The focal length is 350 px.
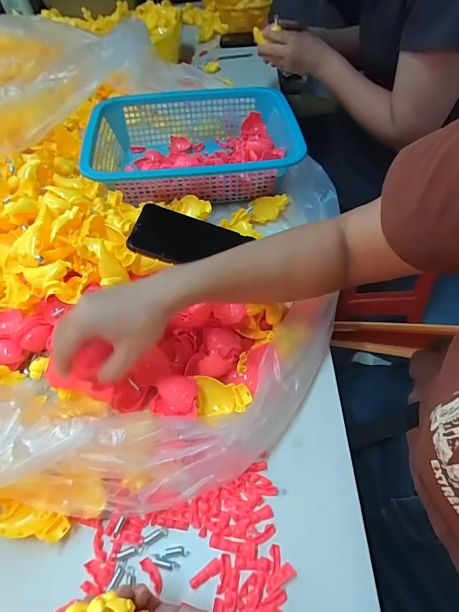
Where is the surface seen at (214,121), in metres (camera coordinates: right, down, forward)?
(-0.030, -0.361, 0.689)

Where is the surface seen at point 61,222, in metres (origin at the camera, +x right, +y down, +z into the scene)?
(-0.214, -0.107, 0.449)

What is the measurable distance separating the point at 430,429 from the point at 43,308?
45.9 centimetres

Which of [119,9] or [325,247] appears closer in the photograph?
[325,247]

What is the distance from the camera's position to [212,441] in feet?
1.14

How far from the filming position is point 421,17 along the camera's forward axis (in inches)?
22.00

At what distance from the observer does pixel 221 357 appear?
390mm

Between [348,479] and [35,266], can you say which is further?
[35,266]

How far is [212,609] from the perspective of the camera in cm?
30.2

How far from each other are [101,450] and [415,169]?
36.2cm

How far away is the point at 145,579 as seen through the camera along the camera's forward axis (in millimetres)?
315

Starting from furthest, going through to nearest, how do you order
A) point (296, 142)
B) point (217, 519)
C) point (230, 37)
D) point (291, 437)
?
point (230, 37), point (296, 142), point (291, 437), point (217, 519)

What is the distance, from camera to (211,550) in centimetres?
32.7

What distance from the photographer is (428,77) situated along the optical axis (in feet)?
1.80

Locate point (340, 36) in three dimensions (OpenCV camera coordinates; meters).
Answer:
(0.265, -0.641, 0.838)

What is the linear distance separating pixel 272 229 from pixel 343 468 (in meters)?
0.36

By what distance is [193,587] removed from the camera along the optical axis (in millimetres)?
308

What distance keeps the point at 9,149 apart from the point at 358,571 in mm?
748

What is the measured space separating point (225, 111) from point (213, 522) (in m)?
0.68

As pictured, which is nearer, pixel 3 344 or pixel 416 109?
pixel 3 344

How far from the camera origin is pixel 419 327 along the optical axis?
618mm

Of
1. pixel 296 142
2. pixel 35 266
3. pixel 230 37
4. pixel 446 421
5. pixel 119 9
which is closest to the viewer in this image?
pixel 446 421

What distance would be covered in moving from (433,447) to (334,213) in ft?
1.15
